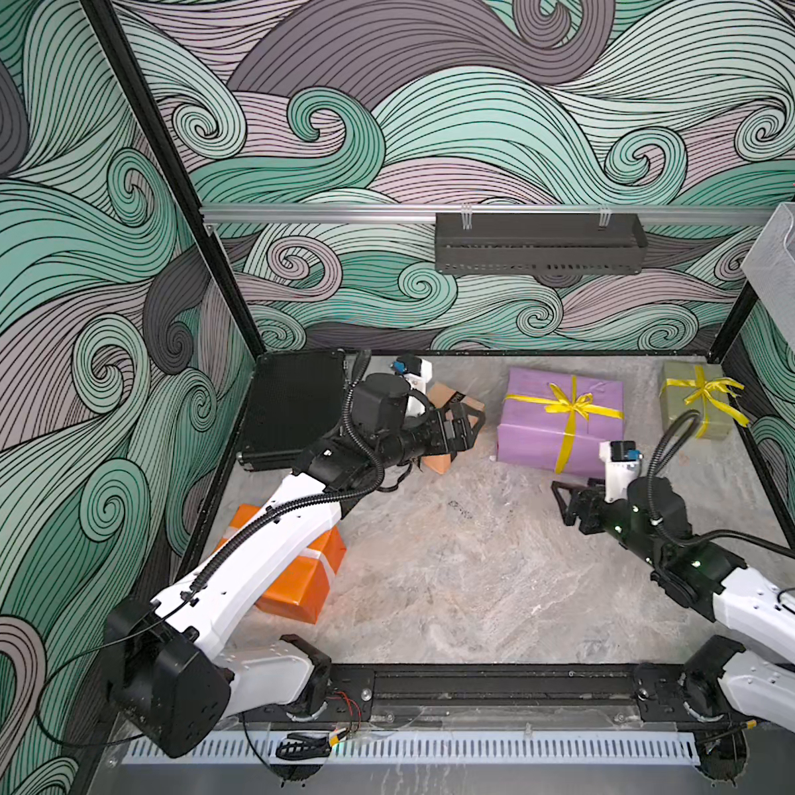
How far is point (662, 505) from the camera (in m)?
0.597
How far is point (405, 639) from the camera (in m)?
0.810
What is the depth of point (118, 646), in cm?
39.5
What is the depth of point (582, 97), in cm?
82.9
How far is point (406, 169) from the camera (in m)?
0.930
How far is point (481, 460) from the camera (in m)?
1.035
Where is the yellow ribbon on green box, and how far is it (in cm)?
(709, 391), 106.2 cm
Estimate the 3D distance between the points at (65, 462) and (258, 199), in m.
0.583
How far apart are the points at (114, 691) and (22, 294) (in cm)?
49.8
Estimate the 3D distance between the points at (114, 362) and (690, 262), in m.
1.137
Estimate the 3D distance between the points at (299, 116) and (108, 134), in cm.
29.6
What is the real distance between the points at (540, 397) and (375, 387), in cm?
48.8
